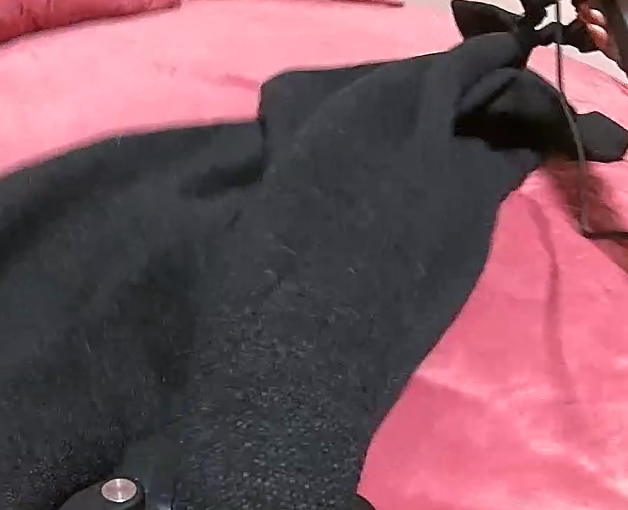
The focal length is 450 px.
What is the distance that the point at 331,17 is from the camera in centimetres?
95.5

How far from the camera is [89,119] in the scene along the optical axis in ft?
1.315

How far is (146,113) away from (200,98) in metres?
0.066

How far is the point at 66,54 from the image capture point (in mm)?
631

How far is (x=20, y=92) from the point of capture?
1.586ft

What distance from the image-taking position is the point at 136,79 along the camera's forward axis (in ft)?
1.662

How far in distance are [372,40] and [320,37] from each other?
0.102m

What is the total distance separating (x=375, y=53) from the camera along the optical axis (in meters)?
0.670

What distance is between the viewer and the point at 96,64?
56.9cm

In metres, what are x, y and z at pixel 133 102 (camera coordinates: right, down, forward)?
(-0.192, -0.173, 0.441)

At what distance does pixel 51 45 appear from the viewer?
0.693 meters

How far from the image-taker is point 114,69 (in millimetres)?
547

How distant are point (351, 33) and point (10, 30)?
0.726m

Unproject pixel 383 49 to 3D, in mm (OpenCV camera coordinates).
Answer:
(135, -350, 702)

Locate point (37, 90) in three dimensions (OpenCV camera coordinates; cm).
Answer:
(-35.7, -23.2, 48.2)
